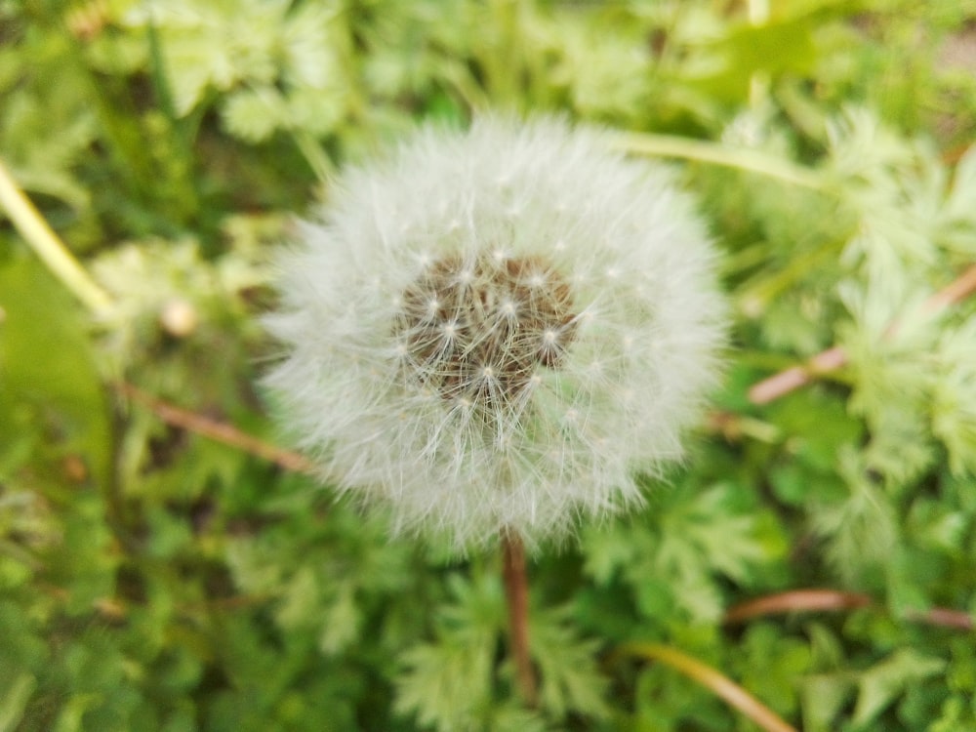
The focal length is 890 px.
Q: Judging by the image, how wide do you think the dandelion seed is (cm)?
A: Looks like 4.4 cm.
Q: What does the brown seed center measure across (cm)?
A: Looks like 1.6 cm.
Q: What's the range from the camera to the dandelion seed (cm)?
A: 8.4 cm, roughly.
